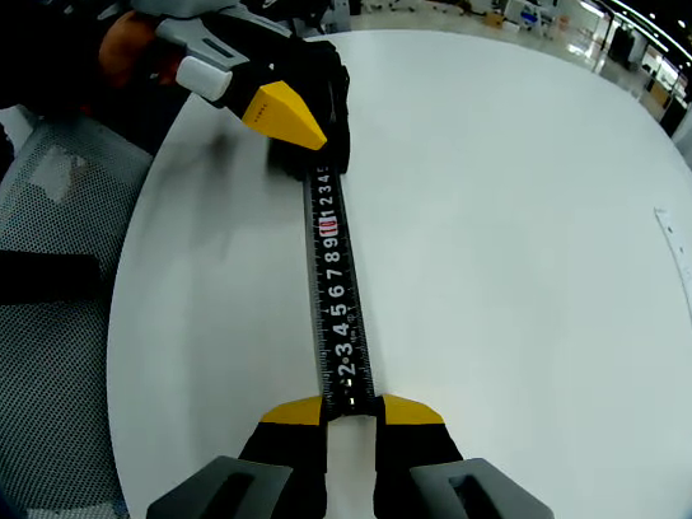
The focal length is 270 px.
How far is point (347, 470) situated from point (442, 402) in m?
0.062

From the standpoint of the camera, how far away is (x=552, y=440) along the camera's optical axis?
0.327ft

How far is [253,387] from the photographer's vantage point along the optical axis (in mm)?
133

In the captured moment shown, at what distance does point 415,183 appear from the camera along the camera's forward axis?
0.183 metres

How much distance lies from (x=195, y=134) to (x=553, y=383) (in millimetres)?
390

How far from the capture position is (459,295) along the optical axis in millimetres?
146

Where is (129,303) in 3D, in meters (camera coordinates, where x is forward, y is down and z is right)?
(0.162, 0.034, -0.173)

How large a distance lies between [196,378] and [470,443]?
0.164 m

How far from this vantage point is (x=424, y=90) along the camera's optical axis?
0.778 ft

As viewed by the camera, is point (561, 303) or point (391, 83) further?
point (391, 83)

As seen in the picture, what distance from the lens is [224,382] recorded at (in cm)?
13.5

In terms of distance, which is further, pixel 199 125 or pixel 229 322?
pixel 199 125

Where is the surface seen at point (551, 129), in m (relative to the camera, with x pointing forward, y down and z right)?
(0.210, -0.148, 0.228)

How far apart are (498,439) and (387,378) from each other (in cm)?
7.7

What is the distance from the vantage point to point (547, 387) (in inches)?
4.56

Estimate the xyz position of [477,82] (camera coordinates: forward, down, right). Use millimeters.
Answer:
(248, -219, 159)

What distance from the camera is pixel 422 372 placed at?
0.428 ft

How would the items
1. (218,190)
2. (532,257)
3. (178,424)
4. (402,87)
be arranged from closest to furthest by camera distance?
(178,424), (532,257), (218,190), (402,87)

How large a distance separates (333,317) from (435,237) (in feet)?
0.279

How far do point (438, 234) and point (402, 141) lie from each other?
0.090 meters

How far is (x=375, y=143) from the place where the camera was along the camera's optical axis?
0.204m

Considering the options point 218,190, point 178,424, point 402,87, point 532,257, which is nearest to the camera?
point 178,424

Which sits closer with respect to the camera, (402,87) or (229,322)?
(229,322)
